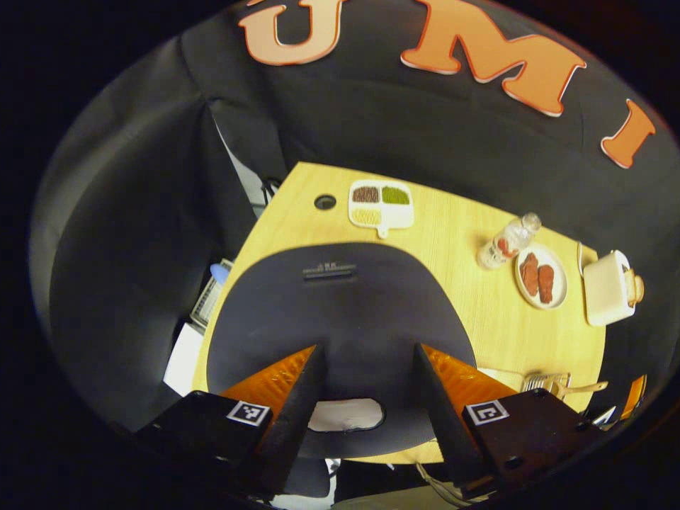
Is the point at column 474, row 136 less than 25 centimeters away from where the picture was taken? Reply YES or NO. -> NO
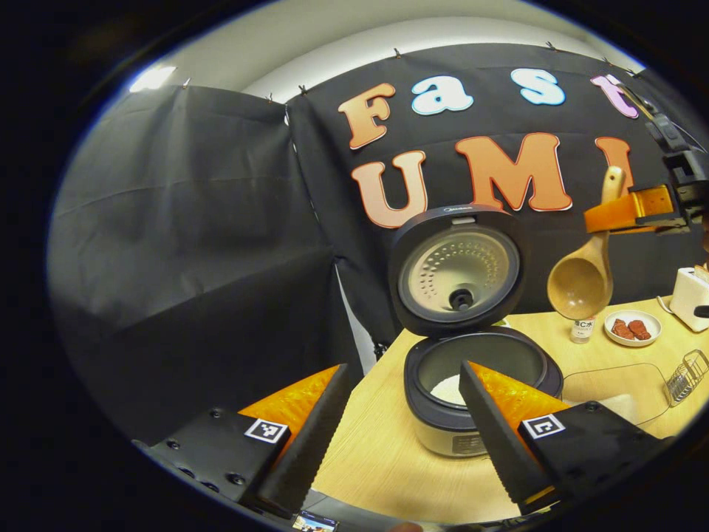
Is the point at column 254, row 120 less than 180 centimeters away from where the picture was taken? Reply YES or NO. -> YES
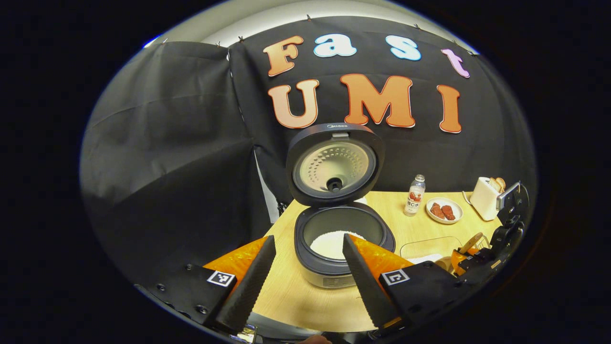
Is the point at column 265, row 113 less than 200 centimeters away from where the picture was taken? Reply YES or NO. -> YES
